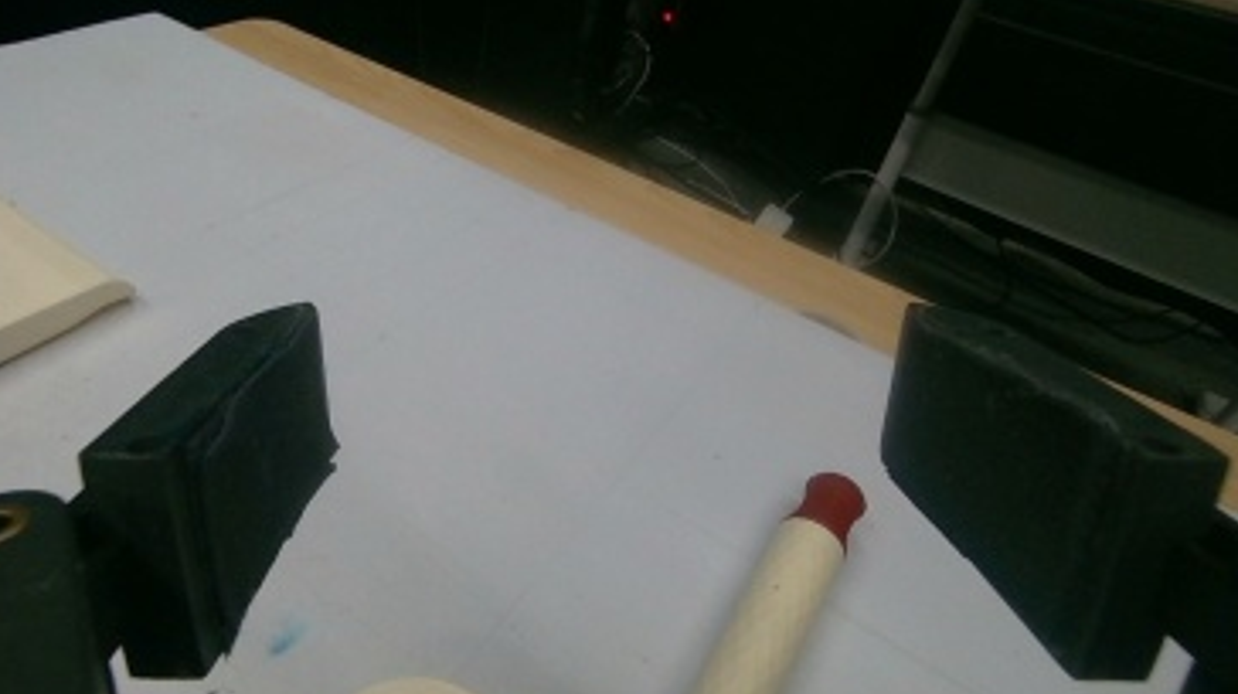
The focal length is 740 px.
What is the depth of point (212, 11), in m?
1.368
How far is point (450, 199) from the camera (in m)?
0.418
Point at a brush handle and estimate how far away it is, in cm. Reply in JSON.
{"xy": [739, 682], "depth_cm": 20.8}
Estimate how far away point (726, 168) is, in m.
1.932
